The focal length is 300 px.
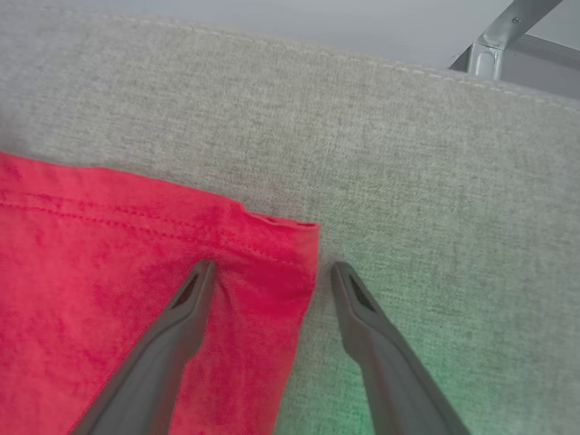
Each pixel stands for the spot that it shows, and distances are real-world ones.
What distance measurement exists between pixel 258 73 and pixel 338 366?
124 millimetres

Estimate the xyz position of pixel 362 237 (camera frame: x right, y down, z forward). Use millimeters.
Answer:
(29, 8, 121)

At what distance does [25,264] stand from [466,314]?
16.8 cm

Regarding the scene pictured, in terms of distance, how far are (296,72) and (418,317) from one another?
4.48 inches

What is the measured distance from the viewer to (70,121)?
0.12m

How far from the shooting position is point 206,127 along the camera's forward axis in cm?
12.8

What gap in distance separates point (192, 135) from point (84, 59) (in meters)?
0.06

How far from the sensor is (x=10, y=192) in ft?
0.34

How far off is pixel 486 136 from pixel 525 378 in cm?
9.5

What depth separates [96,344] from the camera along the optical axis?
0.10m

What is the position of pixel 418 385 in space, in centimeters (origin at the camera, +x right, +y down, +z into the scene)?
(2.7, 3.6, 6.5)

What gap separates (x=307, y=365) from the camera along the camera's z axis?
0.11 metres

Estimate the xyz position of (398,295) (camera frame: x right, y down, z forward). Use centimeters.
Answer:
(4.1, 3.0, 11.8)

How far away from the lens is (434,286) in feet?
0.39

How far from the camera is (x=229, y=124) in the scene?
0.13 metres

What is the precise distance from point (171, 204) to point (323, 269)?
0.06 meters

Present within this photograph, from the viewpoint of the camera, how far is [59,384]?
0.310 feet

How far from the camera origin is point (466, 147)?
0.13 metres
